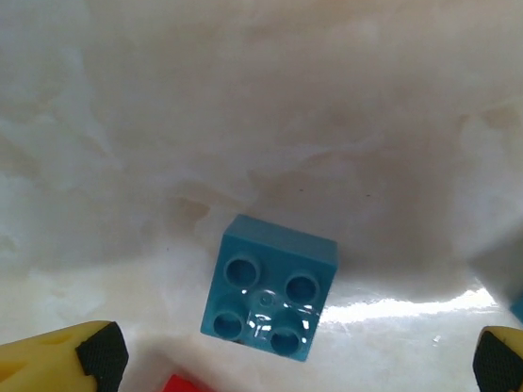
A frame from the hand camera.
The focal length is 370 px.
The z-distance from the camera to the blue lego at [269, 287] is 10.2 centimeters.
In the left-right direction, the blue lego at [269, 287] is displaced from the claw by 0.8 centimeters to the left.
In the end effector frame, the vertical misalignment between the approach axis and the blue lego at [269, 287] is 0.7 centimeters up.
